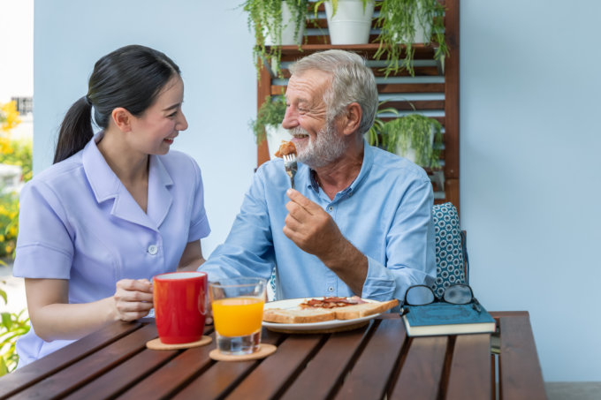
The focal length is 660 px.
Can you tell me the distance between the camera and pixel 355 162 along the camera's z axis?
1845 mm

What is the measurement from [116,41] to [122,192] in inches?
54.9

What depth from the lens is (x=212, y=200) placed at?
281 centimetres

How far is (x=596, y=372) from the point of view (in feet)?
8.74

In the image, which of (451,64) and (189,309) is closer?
(189,309)

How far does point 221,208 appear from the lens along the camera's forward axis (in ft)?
9.21

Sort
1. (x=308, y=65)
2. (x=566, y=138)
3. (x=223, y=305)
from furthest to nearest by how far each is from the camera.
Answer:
(x=566, y=138) → (x=308, y=65) → (x=223, y=305)

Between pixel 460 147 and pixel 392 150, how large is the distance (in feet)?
1.05

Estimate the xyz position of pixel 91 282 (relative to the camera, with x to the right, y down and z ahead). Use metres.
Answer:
(-0.52, 0.20, 1.65)

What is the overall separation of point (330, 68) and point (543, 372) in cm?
163

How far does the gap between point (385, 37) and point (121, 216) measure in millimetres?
1265

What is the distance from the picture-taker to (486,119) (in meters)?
2.63

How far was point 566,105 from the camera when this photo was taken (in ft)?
8.55

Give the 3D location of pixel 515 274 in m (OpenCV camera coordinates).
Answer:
(0.86, 0.30, 2.65)

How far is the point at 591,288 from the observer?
2635mm

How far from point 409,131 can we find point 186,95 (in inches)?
38.1

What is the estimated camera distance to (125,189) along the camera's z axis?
168 centimetres

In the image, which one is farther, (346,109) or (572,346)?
(572,346)

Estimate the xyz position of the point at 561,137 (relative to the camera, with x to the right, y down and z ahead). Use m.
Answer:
(1.03, -0.25, 2.61)

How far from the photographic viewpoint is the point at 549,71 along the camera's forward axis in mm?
2609

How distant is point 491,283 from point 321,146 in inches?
49.1

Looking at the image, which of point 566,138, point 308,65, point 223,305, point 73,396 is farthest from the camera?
point 566,138

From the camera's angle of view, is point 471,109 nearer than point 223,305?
No
